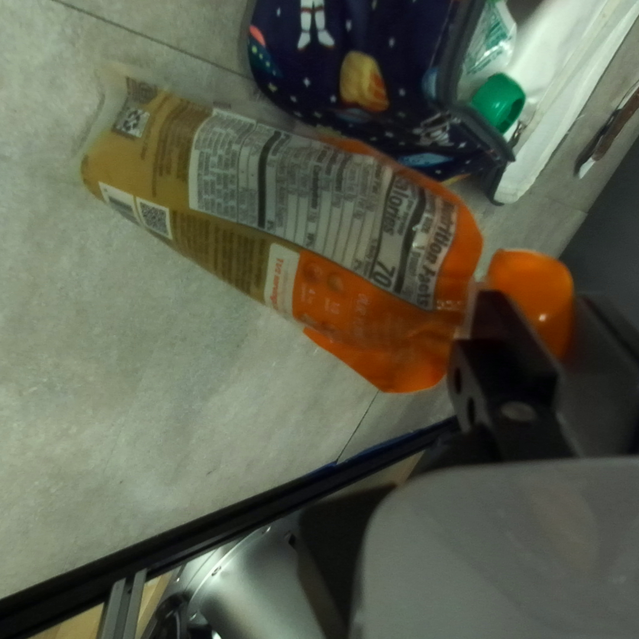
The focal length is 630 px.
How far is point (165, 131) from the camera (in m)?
0.20
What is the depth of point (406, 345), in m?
0.17
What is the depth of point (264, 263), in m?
0.19
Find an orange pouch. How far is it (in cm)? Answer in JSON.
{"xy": [342, 238], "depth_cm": 16.9}
